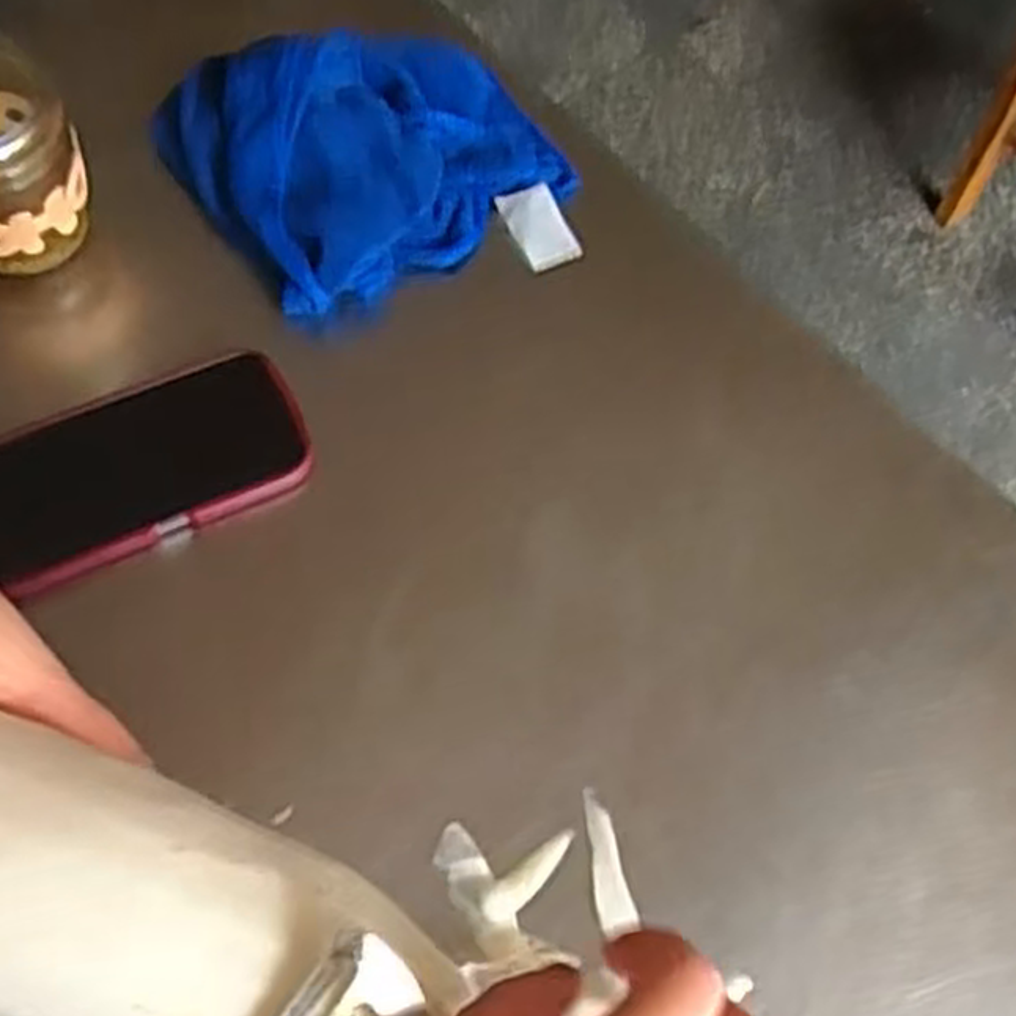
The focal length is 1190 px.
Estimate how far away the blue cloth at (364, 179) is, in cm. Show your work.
Opposite edges: (224, 238), (493, 70)
Actual span ≈ 17.3 cm
Span in the image = √((493 − 224)² + (238 − 70)²) = 317 px
Distance from the camera = focal length × actual span / span in the image = 1190 × 17.3 / 317 = 64.9 cm
